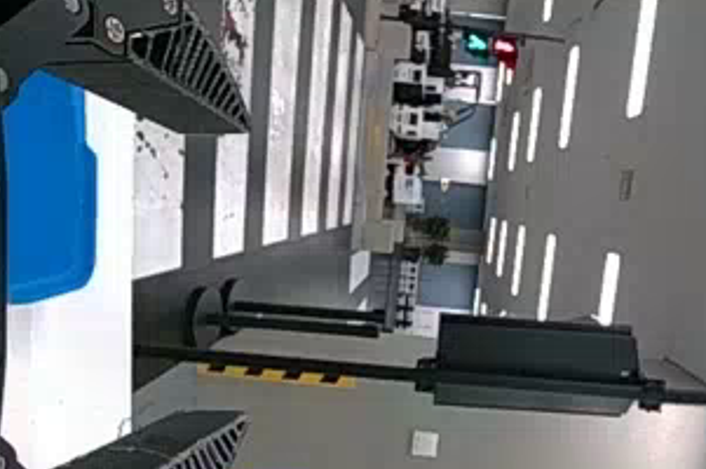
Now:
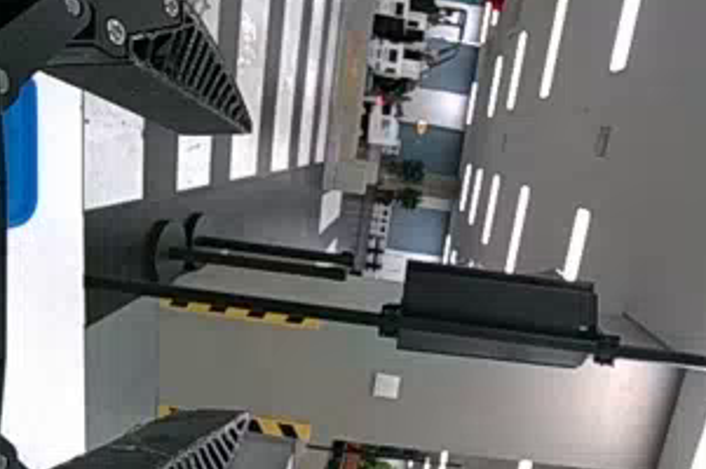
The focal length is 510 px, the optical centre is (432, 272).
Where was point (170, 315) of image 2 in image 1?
[207, 380]
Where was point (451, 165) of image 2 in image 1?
[475, 219]
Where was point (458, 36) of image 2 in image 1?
[475, 96]
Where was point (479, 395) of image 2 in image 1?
[521, 449]
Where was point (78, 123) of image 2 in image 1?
[129, 193]
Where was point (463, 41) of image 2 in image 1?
[479, 100]
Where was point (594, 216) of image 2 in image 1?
[624, 260]
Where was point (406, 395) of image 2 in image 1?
[445, 452]
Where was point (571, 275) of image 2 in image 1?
[606, 320]
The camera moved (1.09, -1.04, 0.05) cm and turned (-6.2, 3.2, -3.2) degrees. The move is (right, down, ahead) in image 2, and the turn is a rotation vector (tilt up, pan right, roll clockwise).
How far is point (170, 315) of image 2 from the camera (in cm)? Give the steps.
In image 1: (207, 380)
Lens distortion: small
Corrected for the turn = (207, 380) rotated by (6.2, -3.2, 3.2) degrees = (172, 312)
Disparity in y = 312 - 315 = -3 px, too small to triangulate
Depth by eye ≈ 247.6 cm
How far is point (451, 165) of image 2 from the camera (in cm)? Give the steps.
In image 1: (475, 219)
Lens distortion: small
Corrected for the turn = (475, 219) rotated by (6.2, -3.2, 3.2) degrees = (451, 164)
Disparity in y = 164 - 165 = -1 px, too small to triangulate
Depth by eye ≈ 1023.5 cm
